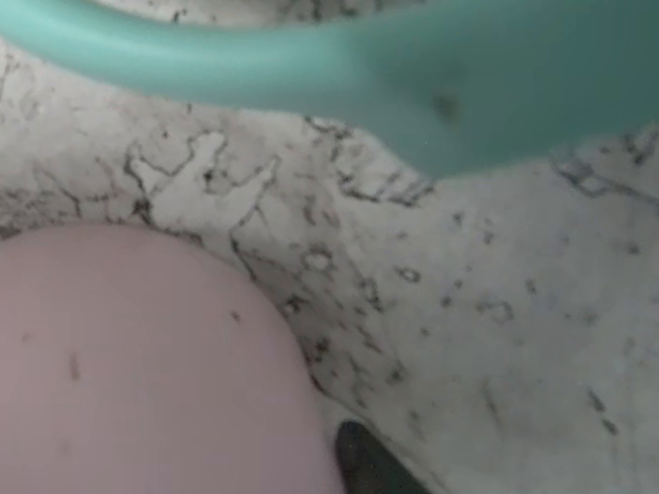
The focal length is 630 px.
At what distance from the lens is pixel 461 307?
0.111 meters

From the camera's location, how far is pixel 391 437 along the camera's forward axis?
120mm

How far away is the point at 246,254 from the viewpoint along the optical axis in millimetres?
98

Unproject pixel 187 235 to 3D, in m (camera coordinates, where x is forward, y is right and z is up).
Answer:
(0.094, -0.020, 0.001)

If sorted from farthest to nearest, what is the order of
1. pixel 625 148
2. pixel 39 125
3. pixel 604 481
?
pixel 604 481
pixel 625 148
pixel 39 125

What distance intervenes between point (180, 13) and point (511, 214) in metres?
0.055

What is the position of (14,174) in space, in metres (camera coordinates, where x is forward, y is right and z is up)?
(0.082, -0.043, 0.008)

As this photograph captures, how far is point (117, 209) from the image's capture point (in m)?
0.089

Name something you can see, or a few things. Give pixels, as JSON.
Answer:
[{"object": "pink cap", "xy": [92, 342]}]

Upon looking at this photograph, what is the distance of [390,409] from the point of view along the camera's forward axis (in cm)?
11.7

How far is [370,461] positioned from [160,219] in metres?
0.043

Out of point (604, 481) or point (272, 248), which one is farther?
point (604, 481)

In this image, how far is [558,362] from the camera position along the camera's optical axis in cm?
12.0

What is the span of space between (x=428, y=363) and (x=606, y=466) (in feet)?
0.115

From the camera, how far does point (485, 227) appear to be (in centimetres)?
10.6

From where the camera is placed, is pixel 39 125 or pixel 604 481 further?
pixel 604 481

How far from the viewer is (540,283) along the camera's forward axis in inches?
4.43
